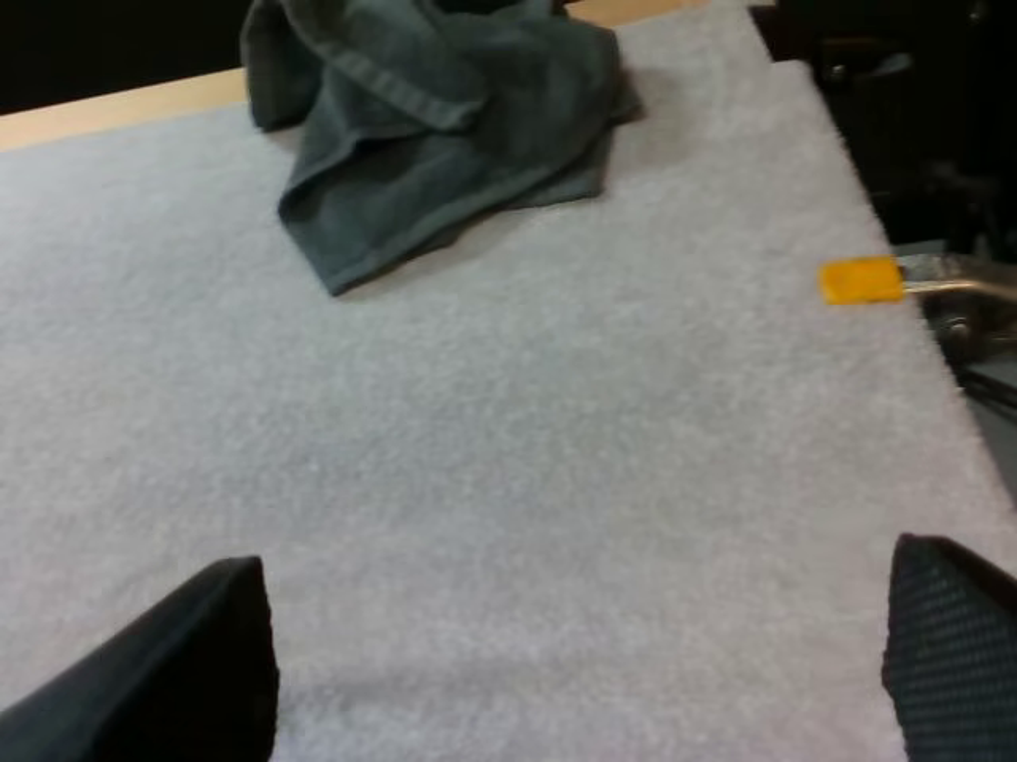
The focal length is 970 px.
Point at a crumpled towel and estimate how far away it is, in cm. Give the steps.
Location: (437, 129)
Edges: (299, 147), (619, 60)
Size in the image = √((619 − 299)² + (147 − 60)²) = 332 px
Actual size ≈ 19.7 cm
Distance = focal length × actual size / size in the image = 970 × 19.7 / 332 = 57.6 cm
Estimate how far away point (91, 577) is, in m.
0.42
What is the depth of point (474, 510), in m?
0.41
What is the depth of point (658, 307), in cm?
47.5
